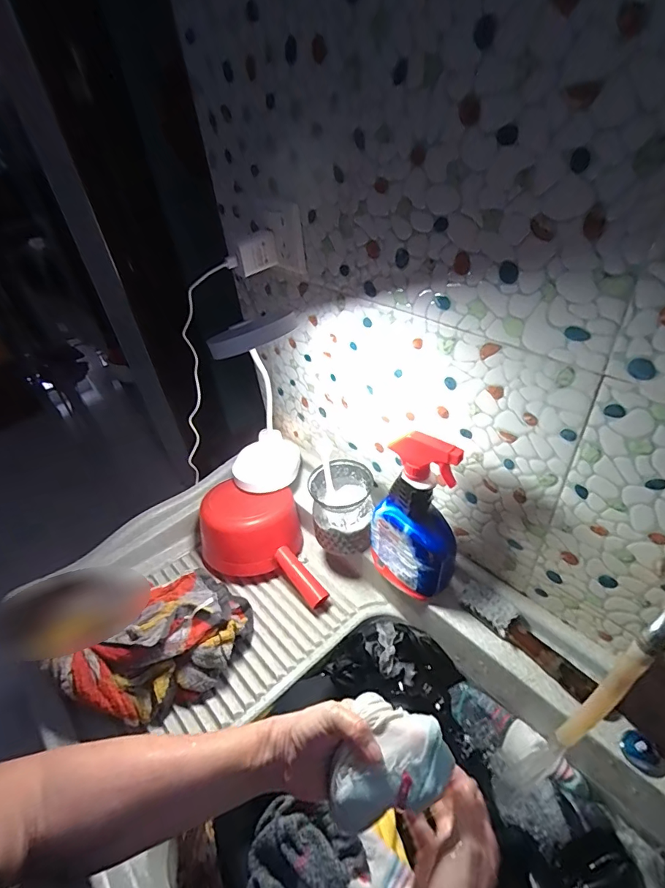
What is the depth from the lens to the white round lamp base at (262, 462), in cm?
83.4
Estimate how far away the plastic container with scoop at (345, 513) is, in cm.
71.0
